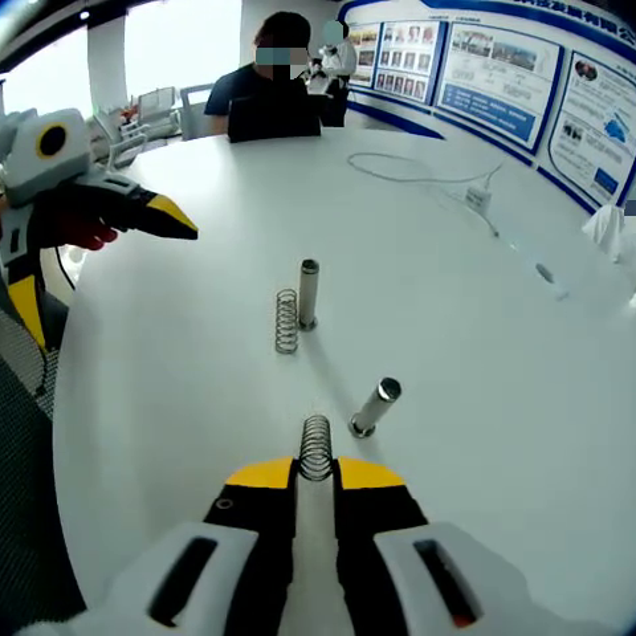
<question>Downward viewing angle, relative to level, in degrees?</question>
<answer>50°</answer>
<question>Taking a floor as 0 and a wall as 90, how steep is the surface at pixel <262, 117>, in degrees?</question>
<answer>82°</answer>
